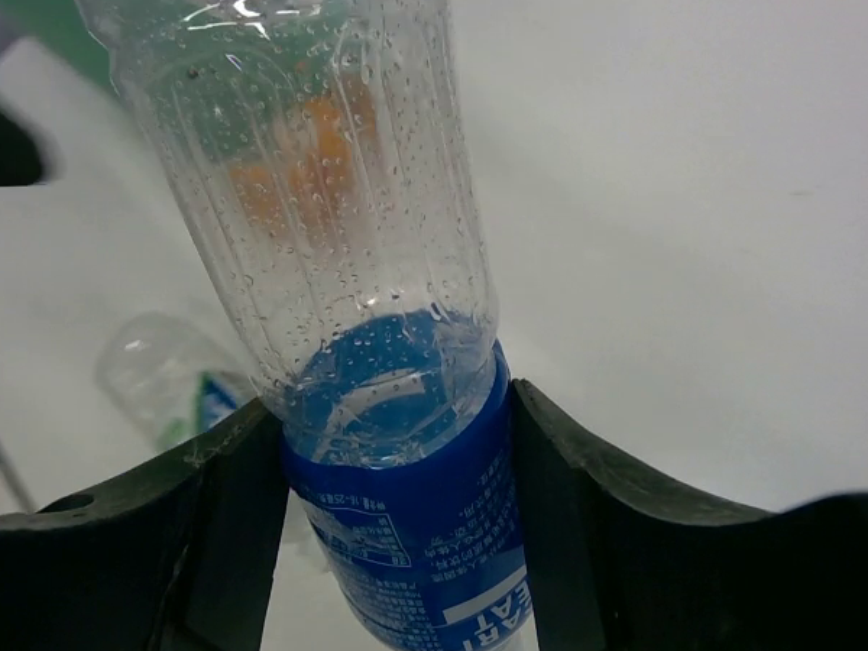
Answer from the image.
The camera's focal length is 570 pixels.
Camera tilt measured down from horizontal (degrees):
70°
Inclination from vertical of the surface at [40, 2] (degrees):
4°
